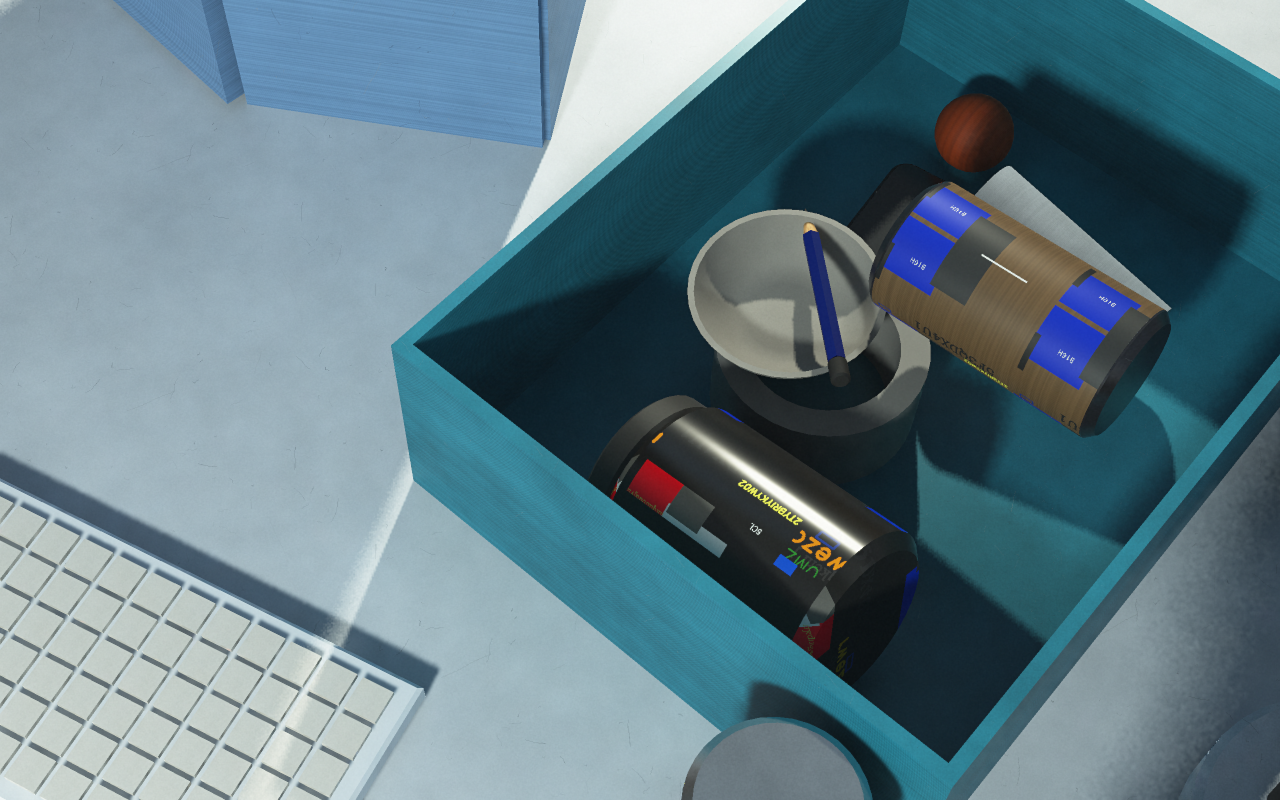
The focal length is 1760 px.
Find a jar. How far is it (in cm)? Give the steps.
Position in the image: (765, 529)
Edge pixels: (633, 417), (899, 625)
Span in the image = sqrt((899 - 633)^2 + (625 - 417)^2) = 338 px
Real span ≈ 15.0 cm
Distance = focal length * real span / span in the image = 1760 * 15.0 / 338 = 78.1 cm
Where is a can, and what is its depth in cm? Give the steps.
Position in the image: (1018, 308)
Edge pixels: (888, 232), (1141, 384)
Span in the image = sqrt((1141 - 888)^2 + (384 - 232)^2) = 295 px
Real span ≈ 13.0 cm
Distance = focal length * real span / span in the image = 1760 * 13.0 / 295 = 77.6 cm
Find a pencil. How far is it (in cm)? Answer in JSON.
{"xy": [825, 307], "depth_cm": 81.1}
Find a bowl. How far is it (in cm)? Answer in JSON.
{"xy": [776, 293], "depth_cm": 86.3}
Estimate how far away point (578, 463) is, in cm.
87.1
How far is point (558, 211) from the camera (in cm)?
80.6
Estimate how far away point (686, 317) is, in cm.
91.9
